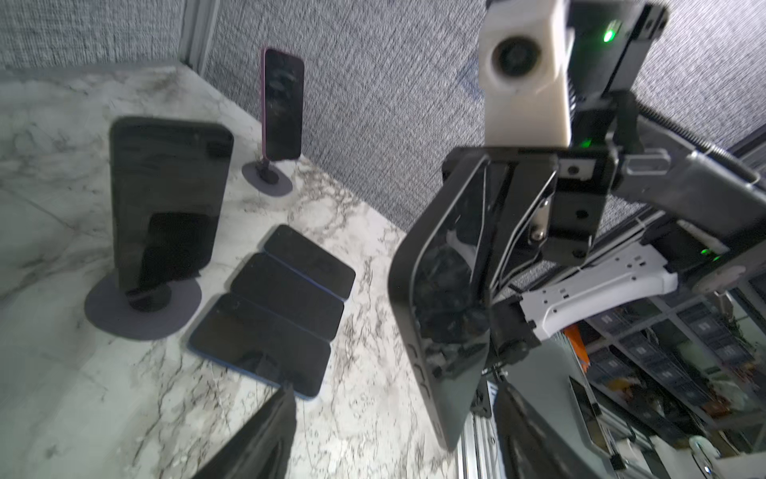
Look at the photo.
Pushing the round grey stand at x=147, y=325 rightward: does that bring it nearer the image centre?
Yes
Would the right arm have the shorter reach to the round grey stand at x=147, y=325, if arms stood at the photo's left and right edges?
No
